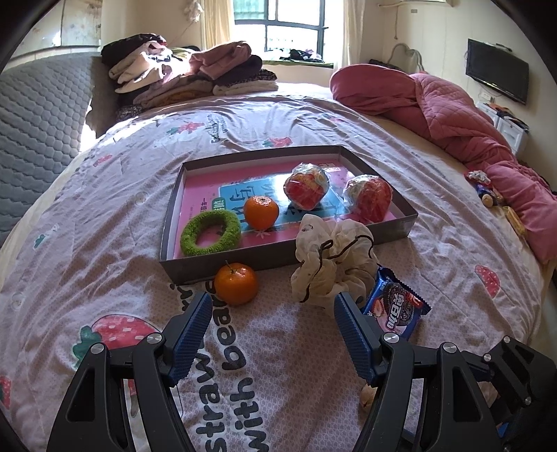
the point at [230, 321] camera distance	17.5 centimeters
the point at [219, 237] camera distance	24.0 centimeters
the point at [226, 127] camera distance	52.1 centimeters
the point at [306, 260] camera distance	13.4 centimeters
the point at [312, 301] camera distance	14.4 centimeters
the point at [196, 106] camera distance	72.0 centimeters
